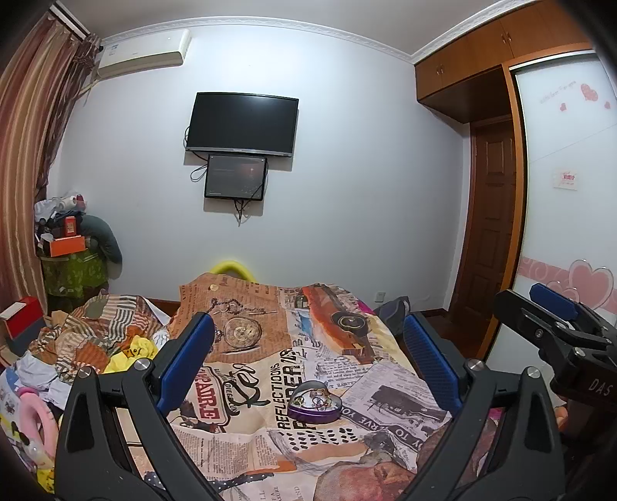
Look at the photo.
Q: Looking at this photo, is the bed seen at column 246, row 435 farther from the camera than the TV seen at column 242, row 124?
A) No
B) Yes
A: A
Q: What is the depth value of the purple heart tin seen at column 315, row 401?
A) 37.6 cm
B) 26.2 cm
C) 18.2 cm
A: A
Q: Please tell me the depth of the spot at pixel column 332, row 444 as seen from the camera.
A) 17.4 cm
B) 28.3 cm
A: B
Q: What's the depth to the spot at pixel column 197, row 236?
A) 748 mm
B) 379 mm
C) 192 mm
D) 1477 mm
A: D
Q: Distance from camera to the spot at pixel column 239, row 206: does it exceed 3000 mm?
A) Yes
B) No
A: B
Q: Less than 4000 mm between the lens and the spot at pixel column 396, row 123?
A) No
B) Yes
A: B
